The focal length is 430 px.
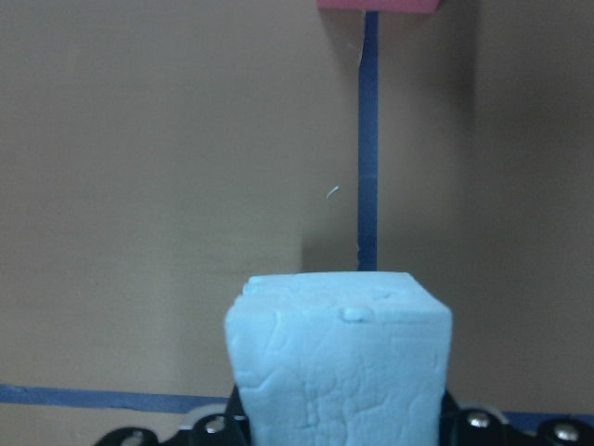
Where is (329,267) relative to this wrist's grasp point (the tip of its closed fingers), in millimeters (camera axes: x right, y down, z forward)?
(3, -36, 61)

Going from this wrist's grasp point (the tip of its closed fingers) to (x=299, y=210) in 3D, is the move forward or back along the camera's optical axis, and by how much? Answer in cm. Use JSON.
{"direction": "forward", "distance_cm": 6.2}

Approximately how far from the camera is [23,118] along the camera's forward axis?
236 mm

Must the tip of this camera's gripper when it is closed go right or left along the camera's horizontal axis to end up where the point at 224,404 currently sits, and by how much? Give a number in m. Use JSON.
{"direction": "left", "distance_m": 0.052}

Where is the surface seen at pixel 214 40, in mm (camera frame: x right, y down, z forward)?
(-44, -96, 224)

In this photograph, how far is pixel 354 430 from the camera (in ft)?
0.360

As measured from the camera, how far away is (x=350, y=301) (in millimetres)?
127

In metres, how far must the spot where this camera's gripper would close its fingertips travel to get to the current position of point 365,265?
0.073

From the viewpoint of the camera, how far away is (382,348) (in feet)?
0.393

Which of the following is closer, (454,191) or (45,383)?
(454,191)

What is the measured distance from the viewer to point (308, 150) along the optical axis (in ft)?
0.725

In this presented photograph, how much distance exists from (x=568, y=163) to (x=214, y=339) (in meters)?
0.198

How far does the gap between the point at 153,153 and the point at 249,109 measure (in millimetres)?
56

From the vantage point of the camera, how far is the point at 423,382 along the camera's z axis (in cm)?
11.9

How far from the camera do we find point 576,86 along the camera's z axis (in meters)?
0.207

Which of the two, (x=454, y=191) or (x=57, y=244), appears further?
(x=57, y=244)

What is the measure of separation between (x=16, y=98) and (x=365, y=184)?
19.6cm

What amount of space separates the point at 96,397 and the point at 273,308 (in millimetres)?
169

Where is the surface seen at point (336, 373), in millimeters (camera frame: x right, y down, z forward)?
(10, 42, 120)

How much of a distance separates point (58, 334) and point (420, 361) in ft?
0.672

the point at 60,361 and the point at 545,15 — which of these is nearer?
the point at 545,15

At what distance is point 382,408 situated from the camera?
12.0cm

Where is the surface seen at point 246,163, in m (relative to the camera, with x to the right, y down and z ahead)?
(-0.028, -0.032, 0.224)

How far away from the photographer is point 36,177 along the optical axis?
0.236 metres

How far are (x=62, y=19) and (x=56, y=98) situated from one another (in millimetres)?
43
